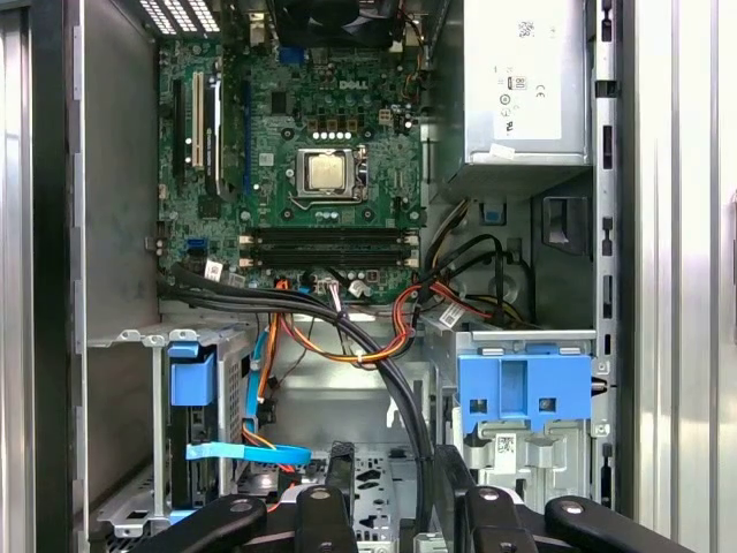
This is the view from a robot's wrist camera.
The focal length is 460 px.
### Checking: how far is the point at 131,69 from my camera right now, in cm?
around 37.6 centimetres

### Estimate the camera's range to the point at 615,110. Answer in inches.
around 10.9 inches

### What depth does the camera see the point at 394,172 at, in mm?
around 426 millimetres

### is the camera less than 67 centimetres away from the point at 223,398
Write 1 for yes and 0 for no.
1

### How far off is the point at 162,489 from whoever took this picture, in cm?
around 28.8 centimetres

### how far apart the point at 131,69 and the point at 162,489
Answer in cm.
around 32.9 centimetres

